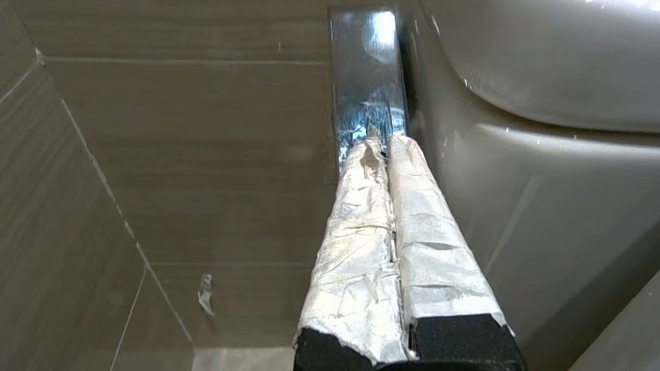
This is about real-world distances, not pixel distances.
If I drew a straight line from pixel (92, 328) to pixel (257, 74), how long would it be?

12.5 inches

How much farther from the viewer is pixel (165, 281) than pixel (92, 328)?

7.0 inches

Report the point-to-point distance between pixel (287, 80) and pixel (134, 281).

13.7 inches

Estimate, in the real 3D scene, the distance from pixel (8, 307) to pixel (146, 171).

7.1 inches

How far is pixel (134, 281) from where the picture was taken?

21.6 inches

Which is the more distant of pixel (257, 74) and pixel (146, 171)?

pixel (146, 171)

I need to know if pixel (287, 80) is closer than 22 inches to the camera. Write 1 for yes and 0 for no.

1

